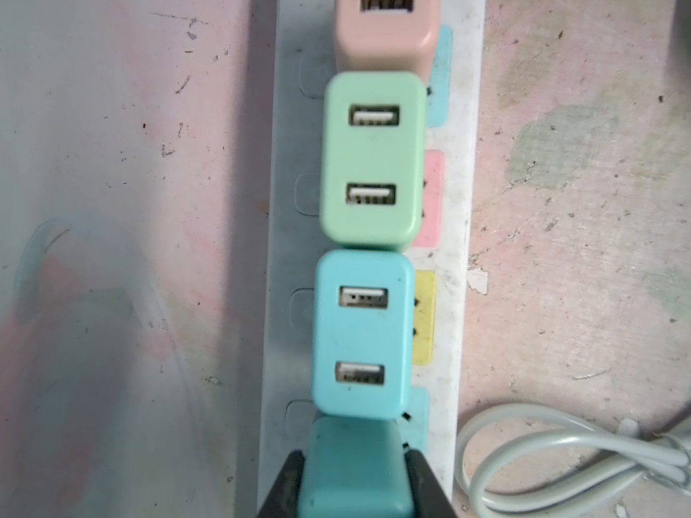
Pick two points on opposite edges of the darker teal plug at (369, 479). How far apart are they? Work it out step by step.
Actual size ≈ 2.5 cm
Endpoints: (301, 479), (408, 479)
Size in pixels = 408 - 301 = 107 px
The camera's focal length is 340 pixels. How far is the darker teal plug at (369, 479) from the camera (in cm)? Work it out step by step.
Distance from the camera = focal length × actual size / size in pixels = 340 × 2.5 / 107 = 7.9 cm
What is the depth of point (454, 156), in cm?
12.7
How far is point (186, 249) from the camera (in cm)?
16.7
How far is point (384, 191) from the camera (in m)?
0.09
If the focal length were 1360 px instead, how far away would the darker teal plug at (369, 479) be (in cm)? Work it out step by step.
Distance from the camera = focal length × actual size / size in pixels = 1360 × 2.5 / 107 = 31.8 cm
